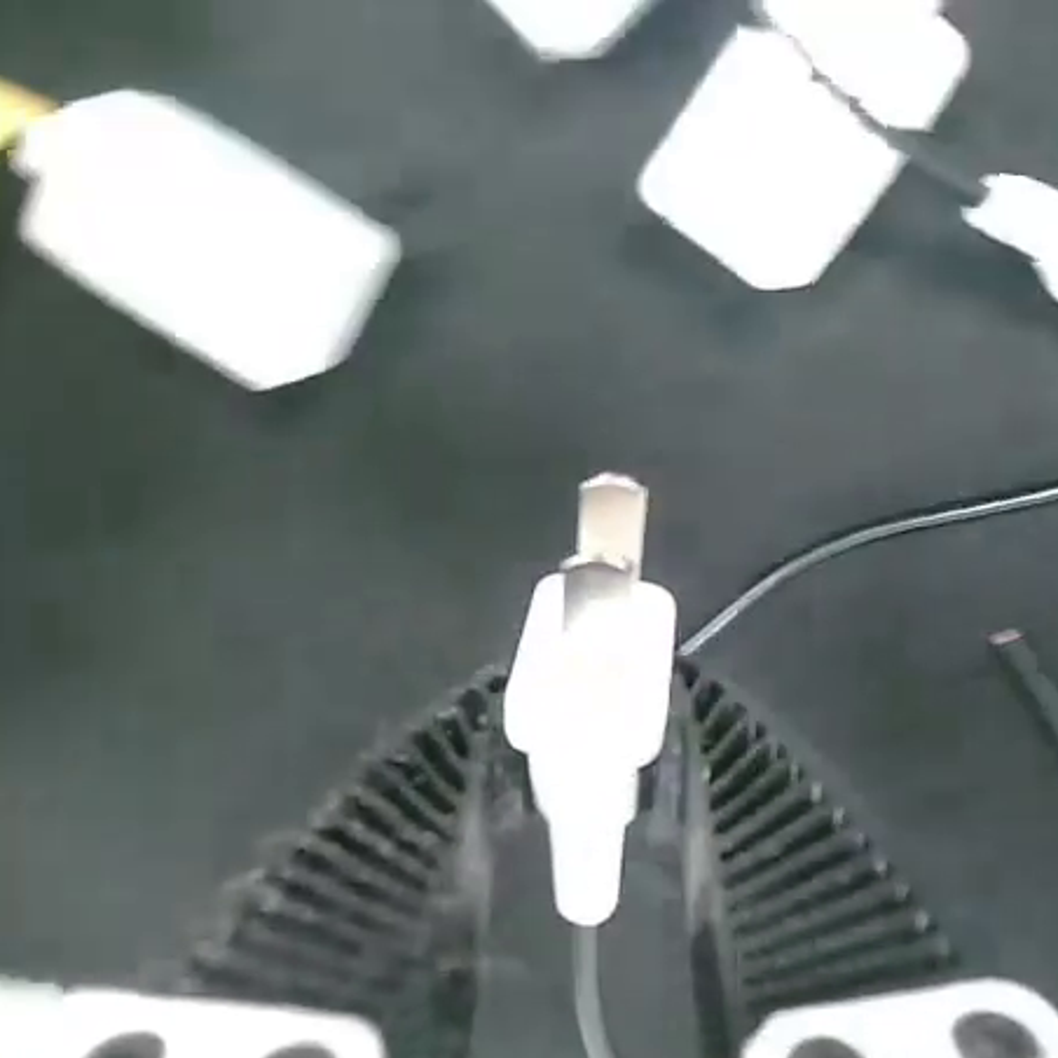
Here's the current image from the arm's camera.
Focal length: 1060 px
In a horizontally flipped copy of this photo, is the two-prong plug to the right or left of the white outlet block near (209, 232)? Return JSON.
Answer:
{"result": "left"}
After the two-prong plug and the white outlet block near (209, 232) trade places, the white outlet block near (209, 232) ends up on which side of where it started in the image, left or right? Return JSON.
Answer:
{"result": "right"}
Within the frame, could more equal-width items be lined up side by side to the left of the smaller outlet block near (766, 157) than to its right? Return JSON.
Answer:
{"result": "yes"}
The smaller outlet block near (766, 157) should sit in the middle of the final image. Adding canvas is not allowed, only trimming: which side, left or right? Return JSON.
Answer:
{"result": "left"}
